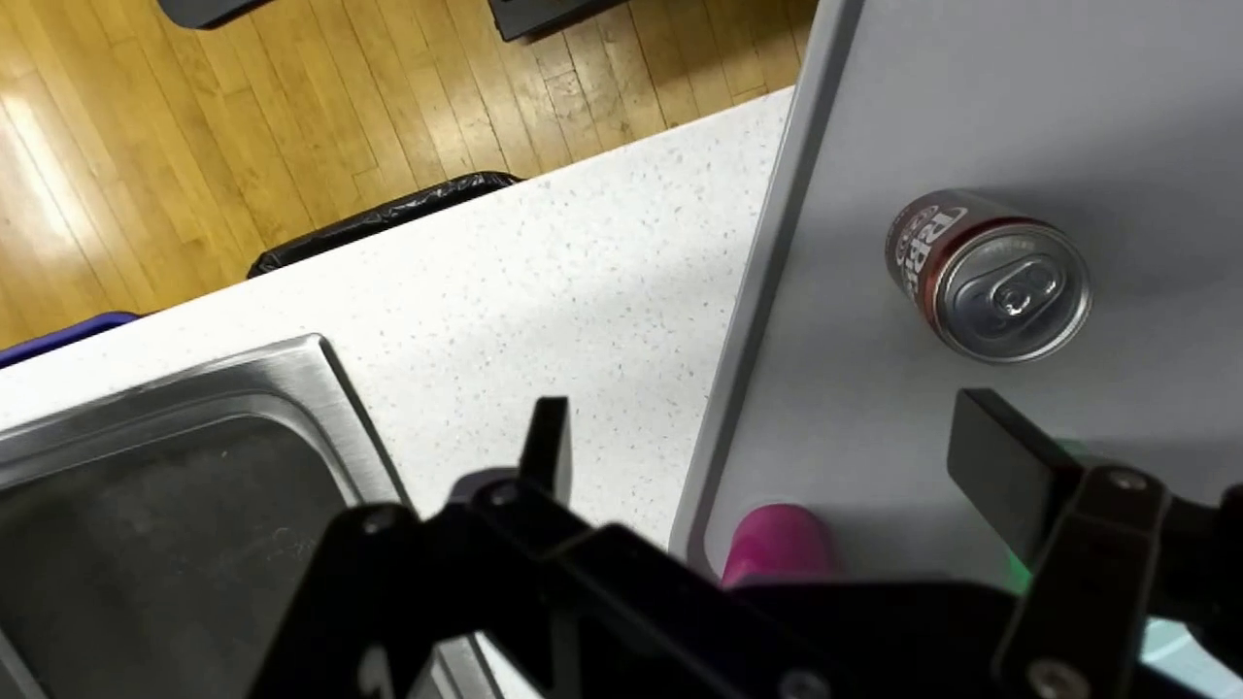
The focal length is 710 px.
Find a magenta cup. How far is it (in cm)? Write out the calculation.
Pixel: (780, 544)
Endpoints: (730, 547), (830, 539)
Apparent size = sqrt((830 - 730)^2 + (547 - 539)^2) = 100 px
Real size ≈ 5.6 cm
Depth = focal length * real size / apparent size = 710 * 5.6 / 100 = 39.8 cm
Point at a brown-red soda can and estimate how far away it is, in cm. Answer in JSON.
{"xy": [990, 277], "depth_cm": 25.9}
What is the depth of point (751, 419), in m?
0.396
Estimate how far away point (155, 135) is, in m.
1.296
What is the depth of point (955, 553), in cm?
40.0
